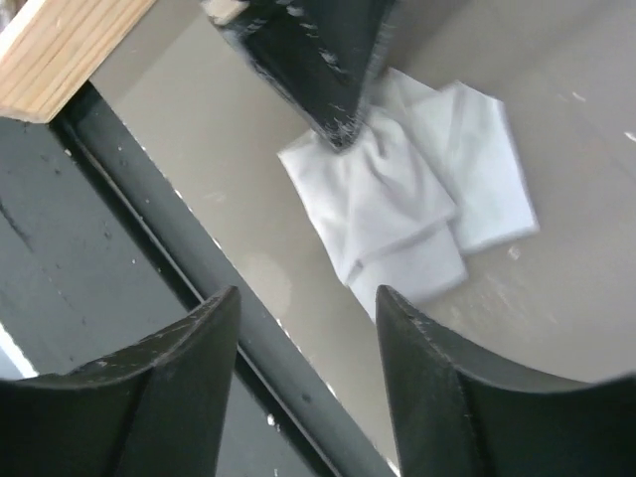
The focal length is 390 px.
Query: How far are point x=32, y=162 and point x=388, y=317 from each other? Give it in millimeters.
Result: They're about 242mm apart.
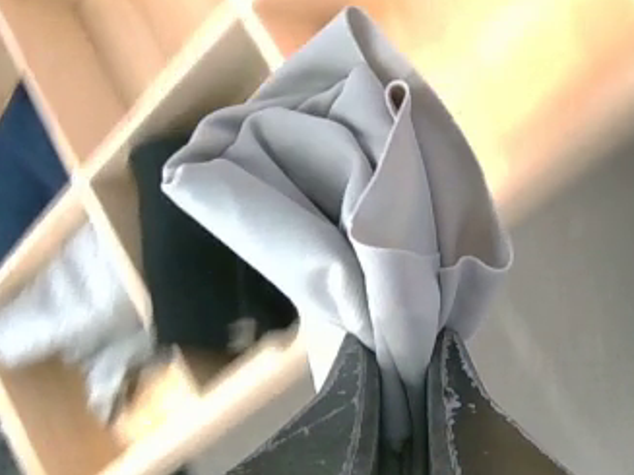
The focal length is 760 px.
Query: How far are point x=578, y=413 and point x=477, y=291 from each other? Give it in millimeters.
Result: They're about 158mm apart.
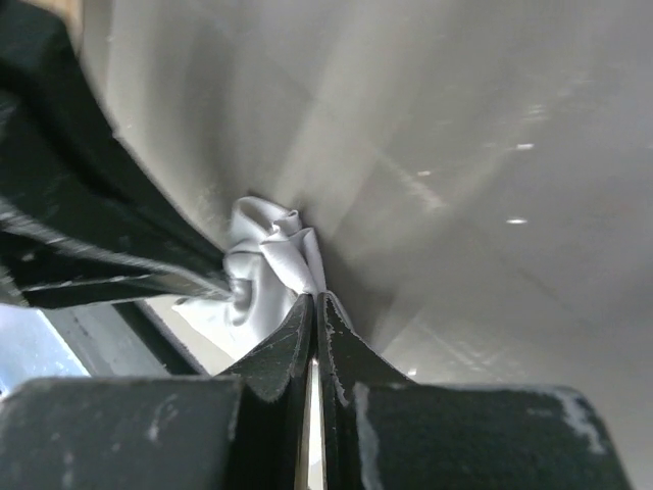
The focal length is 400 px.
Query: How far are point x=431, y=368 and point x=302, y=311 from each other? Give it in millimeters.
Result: They're about 58mm apart.
